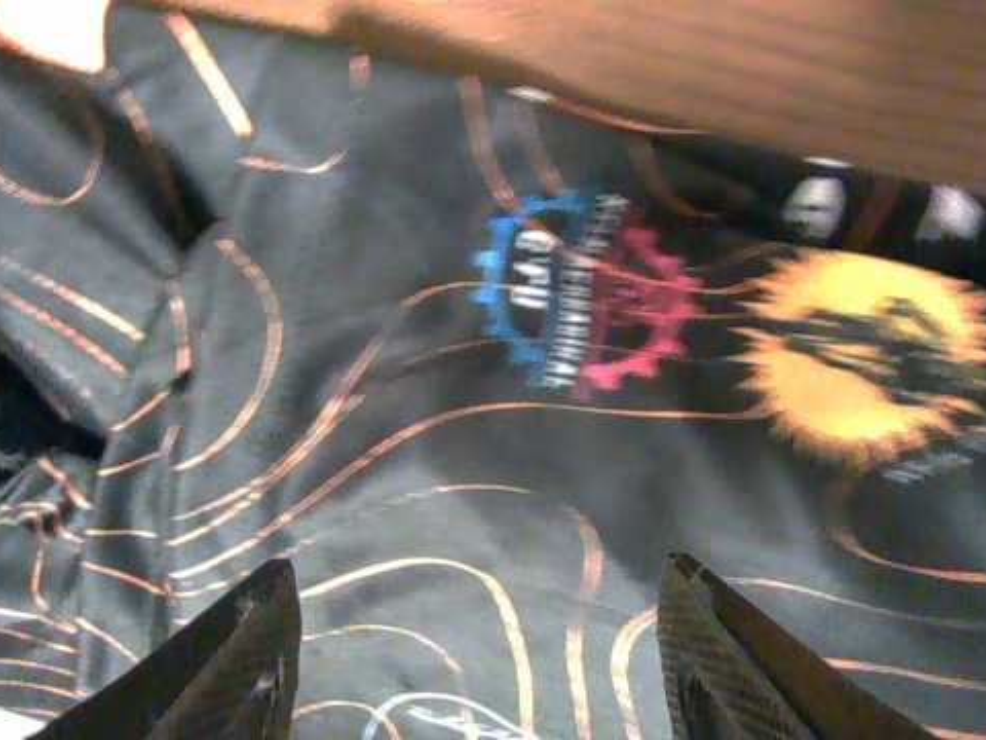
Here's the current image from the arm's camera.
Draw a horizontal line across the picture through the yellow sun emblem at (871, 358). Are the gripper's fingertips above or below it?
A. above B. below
B. below
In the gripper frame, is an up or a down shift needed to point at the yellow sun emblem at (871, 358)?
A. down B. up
B. up
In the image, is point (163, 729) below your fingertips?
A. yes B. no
A. yes
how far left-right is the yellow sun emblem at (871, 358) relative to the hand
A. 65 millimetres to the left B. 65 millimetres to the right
B. 65 millimetres to the right
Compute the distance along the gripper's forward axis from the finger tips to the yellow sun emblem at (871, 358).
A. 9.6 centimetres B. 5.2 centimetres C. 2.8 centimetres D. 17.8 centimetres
C. 2.8 centimetres
